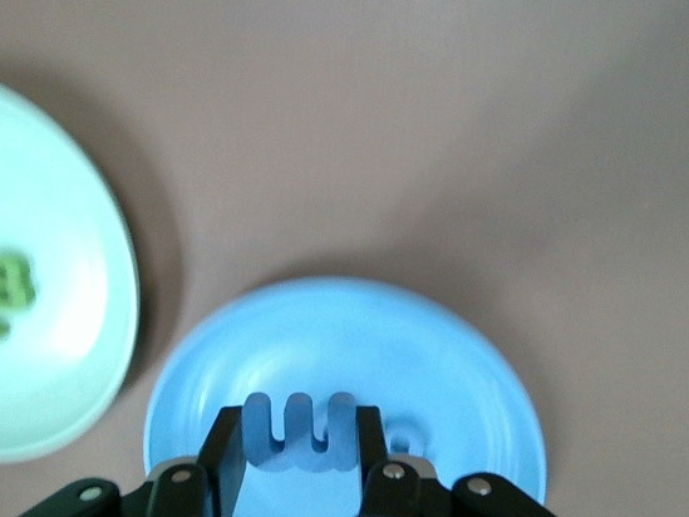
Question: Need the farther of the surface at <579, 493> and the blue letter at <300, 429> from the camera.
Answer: surface at <579, 493>

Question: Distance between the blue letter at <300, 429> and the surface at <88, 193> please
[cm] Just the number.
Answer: 17.3

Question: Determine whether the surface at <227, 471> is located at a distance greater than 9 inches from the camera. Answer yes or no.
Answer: No.

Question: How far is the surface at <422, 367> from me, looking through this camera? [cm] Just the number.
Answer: 24.7

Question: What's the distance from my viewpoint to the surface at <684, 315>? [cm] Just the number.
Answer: 24.3

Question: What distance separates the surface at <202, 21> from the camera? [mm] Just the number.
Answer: 234

